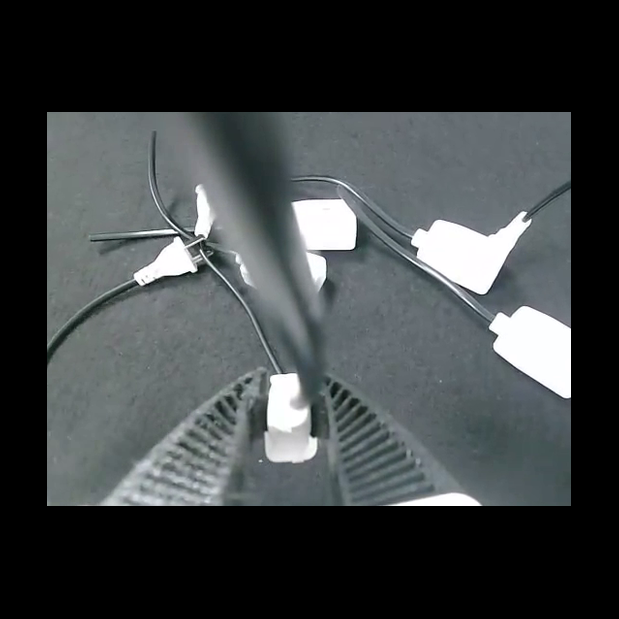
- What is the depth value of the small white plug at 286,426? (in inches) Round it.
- 5 inches
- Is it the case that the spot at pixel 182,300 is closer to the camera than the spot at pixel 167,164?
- yes
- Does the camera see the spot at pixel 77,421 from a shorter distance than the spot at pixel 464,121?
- yes
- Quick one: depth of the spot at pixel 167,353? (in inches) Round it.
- 11 inches
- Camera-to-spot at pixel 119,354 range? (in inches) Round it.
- 11 inches
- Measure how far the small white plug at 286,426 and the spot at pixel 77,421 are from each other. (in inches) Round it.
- 8 inches
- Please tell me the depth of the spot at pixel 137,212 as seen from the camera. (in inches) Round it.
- 13 inches
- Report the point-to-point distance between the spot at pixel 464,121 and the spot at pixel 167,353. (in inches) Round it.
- 10 inches
